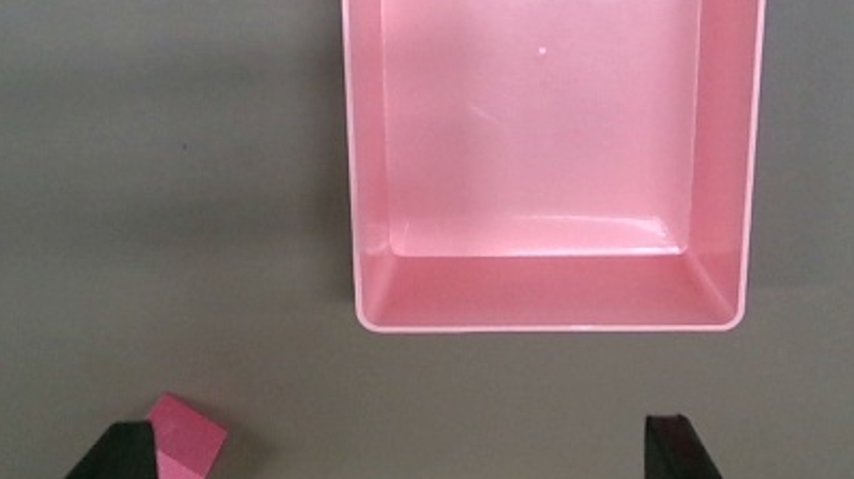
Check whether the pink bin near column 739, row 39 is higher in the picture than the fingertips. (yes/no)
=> Yes.
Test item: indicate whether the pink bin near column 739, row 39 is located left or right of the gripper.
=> Right.
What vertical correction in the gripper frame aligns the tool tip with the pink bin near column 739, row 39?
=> 7.3 centimeters up.
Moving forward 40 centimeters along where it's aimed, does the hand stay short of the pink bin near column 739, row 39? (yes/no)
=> No.
